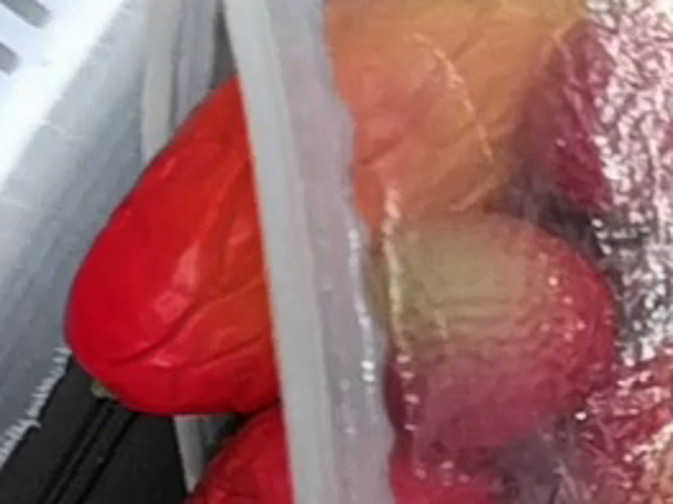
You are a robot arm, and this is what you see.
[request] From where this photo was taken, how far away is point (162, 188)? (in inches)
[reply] 5.5
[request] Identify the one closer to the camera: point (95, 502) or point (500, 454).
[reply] point (500, 454)
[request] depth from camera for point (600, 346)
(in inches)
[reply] 4.1
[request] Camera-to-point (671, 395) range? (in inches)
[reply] 4.1
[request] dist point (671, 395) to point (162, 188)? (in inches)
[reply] 3.3
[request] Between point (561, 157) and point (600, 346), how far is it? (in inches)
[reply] 1.0
